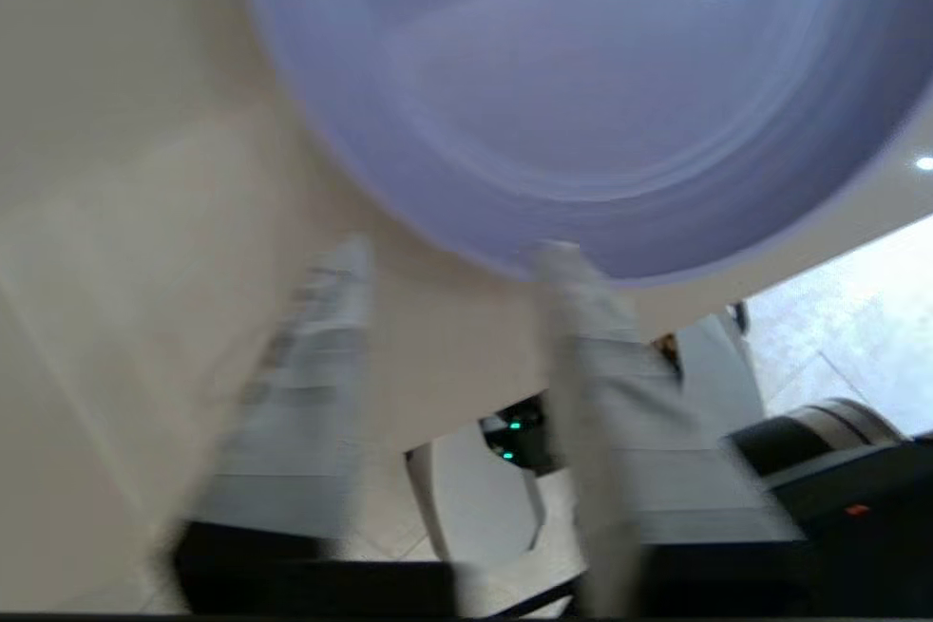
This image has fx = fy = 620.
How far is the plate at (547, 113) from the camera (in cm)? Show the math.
True size ~ 16.9 cm
Opposite edges: (305, 113), (911, 113)
Size in pixels = 911 - 305 = 606 px
Distance = focal length * true size / size in pixels = 620 * 16.9 / 606 = 17.3 cm
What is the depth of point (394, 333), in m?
0.207
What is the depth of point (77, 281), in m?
0.193
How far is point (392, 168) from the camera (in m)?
0.175
